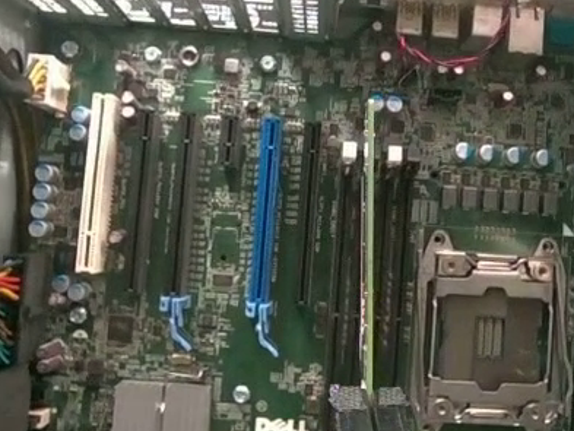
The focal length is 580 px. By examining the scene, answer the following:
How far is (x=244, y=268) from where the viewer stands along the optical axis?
0.959ft

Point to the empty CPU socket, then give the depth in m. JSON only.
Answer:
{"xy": [487, 329], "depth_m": 0.283}

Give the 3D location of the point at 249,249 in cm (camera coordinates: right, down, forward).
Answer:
(-1.9, 1.7, 29.3)

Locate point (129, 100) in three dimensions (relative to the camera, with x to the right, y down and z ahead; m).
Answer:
(-0.076, -0.057, 0.286)

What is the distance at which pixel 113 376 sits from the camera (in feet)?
0.964

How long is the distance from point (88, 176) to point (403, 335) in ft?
0.562

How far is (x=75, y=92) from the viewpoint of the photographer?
0.298m

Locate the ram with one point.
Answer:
(373, 257)

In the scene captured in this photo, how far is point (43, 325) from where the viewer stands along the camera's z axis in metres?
0.289

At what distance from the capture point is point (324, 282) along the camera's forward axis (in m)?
0.290

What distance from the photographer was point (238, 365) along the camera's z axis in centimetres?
29.1

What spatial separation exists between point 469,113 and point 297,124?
0.089 m

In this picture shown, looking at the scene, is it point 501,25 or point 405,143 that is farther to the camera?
point 405,143

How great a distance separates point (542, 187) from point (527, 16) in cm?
8.6

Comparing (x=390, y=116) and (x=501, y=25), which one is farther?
(x=390, y=116)

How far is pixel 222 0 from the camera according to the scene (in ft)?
0.832

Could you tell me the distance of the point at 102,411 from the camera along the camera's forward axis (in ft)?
0.963

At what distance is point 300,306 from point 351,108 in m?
0.103
